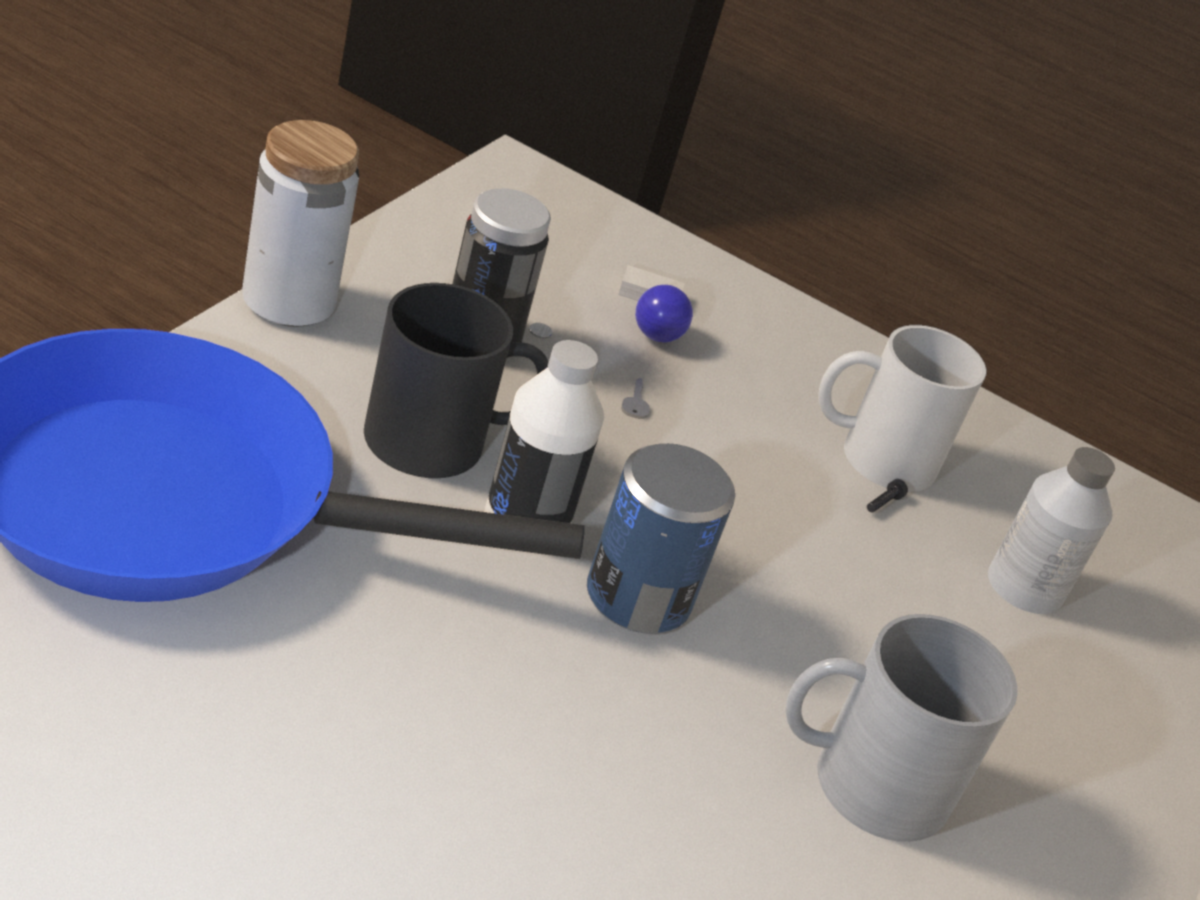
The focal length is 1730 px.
I'd like the distance from the camera to the pan at [185, 470]. Measure in centimetres. No need to be exact.
115
Of pixel [889, 350] and pixel [892, 647], is the latter farther from the camera?
No.
Camera-to-bottle at [549, 439] range in centimetres? No need to be exact.
112
Could you check if the mug at [435, 391] is closer to the camera than 300 centimetres?
Yes.
So how far away from us is pixel [277, 473] in this picture in centimetres? No need to be exact.
117
From where this photo was taken, how far away is pixel [293, 282] in centimetres? No need to be exact.
127
